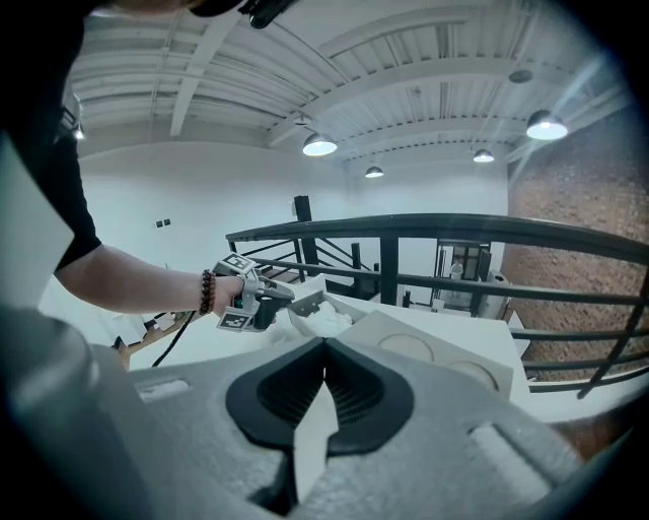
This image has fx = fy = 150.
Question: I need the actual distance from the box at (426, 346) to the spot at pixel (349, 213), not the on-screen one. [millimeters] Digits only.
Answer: 6174

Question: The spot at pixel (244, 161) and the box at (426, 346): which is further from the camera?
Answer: spot at pixel (244, 161)

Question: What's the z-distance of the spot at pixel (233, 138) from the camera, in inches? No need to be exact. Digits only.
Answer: 86

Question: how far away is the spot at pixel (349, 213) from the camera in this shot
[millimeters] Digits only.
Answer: 5939

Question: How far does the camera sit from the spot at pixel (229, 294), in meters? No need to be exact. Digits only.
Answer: 0.26

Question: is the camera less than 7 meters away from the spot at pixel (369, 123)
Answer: yes

